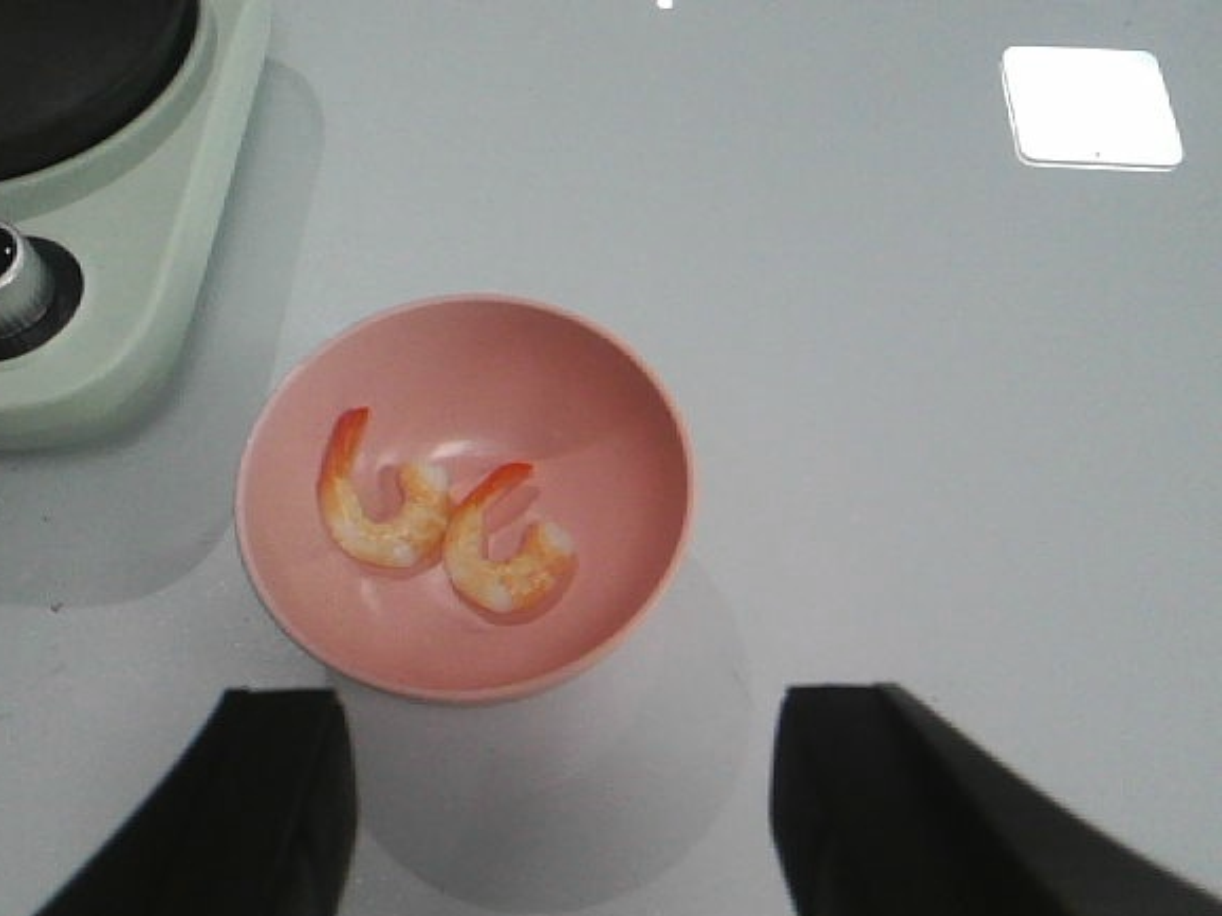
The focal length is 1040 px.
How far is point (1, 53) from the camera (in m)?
0.395
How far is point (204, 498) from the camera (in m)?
0.373
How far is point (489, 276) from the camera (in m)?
0.418
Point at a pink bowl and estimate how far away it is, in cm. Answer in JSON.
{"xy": [472, 381], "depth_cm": 35.1}
